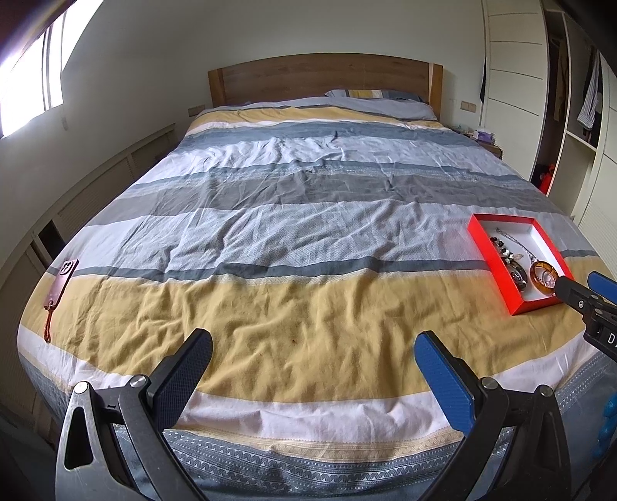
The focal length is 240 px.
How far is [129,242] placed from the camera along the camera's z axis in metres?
0.412

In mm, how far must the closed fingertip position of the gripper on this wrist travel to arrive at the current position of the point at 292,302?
175

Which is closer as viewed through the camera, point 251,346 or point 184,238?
point 251,346

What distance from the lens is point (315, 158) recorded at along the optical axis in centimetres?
68.2

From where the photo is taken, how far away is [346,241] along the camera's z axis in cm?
38.3

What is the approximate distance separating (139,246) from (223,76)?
1754mm

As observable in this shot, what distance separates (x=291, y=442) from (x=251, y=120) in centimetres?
150.5

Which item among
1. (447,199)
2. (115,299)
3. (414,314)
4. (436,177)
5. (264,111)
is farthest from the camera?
(264,111)

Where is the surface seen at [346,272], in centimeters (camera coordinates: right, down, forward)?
(4.6, 1.4, 33.4)

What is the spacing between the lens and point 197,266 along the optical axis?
356 millimetres

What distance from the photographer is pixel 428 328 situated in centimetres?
26.4

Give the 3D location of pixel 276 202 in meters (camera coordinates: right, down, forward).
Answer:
(-0.078, -0.125, 0.486)

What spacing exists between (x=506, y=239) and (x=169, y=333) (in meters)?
0.621

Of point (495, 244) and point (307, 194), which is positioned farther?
point (307, 194)

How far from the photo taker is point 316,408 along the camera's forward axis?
0.663 ft

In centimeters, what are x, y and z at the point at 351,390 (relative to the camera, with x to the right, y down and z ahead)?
(3.8, 12.8, 21.3)

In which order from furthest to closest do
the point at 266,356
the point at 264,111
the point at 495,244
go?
the point at 264,111 → the point at 495,244 → the point at 266,356

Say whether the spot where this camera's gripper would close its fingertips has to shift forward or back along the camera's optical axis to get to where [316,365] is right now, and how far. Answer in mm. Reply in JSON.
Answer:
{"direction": "forward", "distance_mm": 101}

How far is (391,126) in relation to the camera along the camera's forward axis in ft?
3.563

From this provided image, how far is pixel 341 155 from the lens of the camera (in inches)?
27.83

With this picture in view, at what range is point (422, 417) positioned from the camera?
0.186 metres

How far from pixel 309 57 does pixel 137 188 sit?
60.06 inches

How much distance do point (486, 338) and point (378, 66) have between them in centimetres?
192.2

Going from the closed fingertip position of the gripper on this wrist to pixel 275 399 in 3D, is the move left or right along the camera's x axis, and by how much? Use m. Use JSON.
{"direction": "left", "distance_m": 0.038}

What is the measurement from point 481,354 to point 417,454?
0.149 metres

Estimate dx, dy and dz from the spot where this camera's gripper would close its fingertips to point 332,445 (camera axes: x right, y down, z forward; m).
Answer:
(0.017, 0.125, 0.032)
